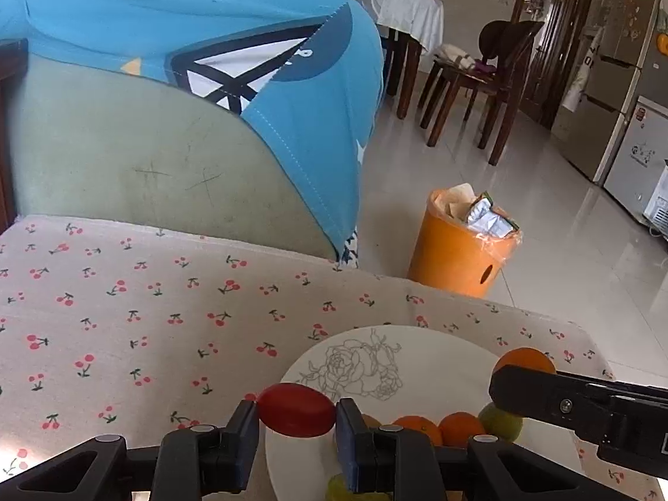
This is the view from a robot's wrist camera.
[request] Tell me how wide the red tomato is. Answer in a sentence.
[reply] The real width of the red tomato is roughly 1.8 cm.
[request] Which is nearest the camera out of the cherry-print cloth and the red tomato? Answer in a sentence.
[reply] Between the cherry-print cloth and the red tomato, the lens is nearest to the red tomato.
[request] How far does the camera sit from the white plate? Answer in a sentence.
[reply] Looking through the camera, the white plate is about 29.4 cm away.
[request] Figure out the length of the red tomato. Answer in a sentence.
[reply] In the real world, the longest dimension of the red tomato is about 2.5 cm.
